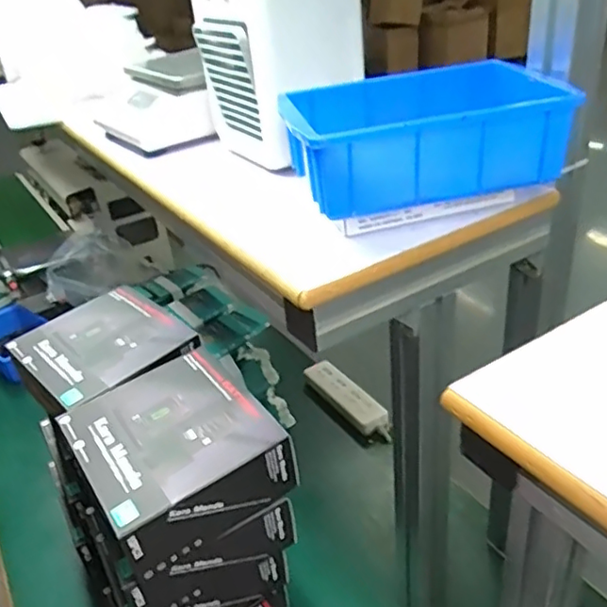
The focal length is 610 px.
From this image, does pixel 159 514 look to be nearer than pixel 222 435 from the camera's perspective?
Yes

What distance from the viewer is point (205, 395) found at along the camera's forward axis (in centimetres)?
55.6

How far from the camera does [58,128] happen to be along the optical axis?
0.874 meters

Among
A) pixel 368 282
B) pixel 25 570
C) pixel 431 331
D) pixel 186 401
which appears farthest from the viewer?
pixel 25 570

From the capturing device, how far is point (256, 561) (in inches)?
22.33

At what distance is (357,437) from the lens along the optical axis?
96.9cm

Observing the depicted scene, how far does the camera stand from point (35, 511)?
0.919m

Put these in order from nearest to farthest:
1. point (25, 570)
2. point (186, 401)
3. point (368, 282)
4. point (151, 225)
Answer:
point (368, 282) < point (186, 401) < point (25, 570) < point (151, 225)

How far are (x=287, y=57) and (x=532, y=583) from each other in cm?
47.8

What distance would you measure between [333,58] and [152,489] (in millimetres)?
423

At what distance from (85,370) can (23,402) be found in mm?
541

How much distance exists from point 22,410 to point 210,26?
76.5 centimetres

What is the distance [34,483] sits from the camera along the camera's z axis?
3.148 ft

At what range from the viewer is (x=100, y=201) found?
128.4cm

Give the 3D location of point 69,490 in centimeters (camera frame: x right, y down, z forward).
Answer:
(-25.6, 20.5, 66.5)

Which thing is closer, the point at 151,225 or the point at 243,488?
the point at 243,488

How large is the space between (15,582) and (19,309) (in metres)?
0.536

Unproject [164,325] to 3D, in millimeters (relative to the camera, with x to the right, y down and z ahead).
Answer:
(-154, 25, 675)

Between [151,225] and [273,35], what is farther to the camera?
[151,225]

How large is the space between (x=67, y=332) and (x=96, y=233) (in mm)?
662

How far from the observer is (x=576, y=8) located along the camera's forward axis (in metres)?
0.442

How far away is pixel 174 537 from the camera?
478 mm

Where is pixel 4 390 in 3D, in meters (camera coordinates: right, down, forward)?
(-0.569, 0.166, 1.157)
